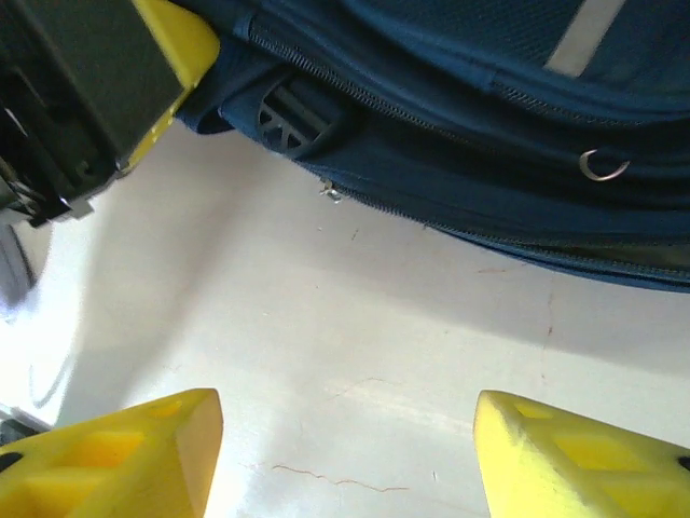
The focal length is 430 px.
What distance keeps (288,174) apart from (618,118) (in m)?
0.190

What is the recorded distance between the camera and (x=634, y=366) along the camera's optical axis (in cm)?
18.9

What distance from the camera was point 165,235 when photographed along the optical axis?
32.5cm

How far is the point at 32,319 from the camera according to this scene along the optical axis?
0.417 m

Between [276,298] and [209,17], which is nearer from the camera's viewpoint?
[209,17]

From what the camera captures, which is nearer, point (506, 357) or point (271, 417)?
point (506, 357)

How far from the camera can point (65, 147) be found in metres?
0.134

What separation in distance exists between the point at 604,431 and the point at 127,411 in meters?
0.086

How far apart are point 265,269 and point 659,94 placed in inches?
8.80

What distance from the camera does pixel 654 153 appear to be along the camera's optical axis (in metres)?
0.131

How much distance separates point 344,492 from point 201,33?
0.842 ft

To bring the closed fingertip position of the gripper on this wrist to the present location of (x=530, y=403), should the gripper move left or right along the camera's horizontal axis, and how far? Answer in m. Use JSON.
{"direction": "right", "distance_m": 0.036}

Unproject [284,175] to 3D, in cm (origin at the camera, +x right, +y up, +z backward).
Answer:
(-3.8, 5.4, -27.3)

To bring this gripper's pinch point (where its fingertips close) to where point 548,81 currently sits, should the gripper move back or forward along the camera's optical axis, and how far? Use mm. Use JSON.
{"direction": "forward", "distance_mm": 24}

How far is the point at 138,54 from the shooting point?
14.0 cm

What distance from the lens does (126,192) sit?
34.4cm

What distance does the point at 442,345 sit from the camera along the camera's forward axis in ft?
0.752

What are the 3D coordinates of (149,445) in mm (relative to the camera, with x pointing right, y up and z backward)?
(-31, -30, -67)

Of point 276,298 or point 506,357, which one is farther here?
point 276,298

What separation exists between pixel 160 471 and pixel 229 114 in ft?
0.458

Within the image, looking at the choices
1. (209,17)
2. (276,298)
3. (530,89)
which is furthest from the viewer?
(276,298)

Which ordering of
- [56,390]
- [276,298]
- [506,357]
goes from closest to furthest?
[506,357] < [276,298] < [56,390]

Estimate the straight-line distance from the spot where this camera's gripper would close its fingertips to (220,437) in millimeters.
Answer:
29

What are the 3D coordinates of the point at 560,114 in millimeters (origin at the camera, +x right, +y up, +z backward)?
(65, 43, -126)

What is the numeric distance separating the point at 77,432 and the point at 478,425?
0.258 feet

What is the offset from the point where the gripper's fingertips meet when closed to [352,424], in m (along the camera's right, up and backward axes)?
(0.004, -0.067, -0.162)

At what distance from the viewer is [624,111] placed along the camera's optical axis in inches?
4.59
